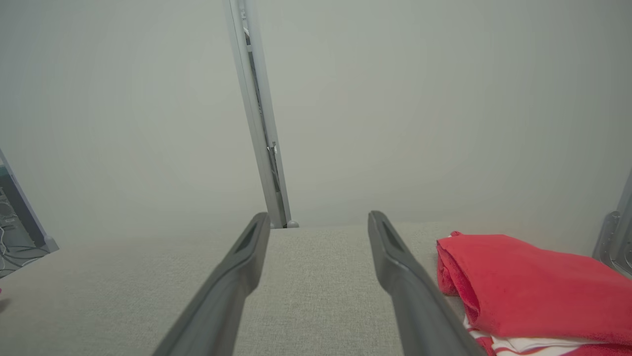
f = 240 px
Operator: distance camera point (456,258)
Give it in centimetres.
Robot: Roughly 27.8 cm from the viewpoint.
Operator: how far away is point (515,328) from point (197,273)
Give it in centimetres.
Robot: Roughly 38.0 cm in a straight line.
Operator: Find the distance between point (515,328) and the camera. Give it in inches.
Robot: 8.2 in.
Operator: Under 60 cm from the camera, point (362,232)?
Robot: yes
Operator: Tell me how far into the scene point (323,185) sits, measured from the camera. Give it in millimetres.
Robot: 719 mm, roughly.
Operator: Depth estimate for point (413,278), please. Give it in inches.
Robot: It's 2.8 in away.
